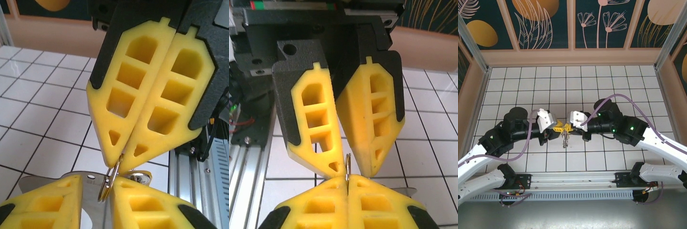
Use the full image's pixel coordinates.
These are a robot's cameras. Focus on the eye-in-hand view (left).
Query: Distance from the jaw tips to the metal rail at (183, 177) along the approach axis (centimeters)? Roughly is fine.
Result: 22 centimeters
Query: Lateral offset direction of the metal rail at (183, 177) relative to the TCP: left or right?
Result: right
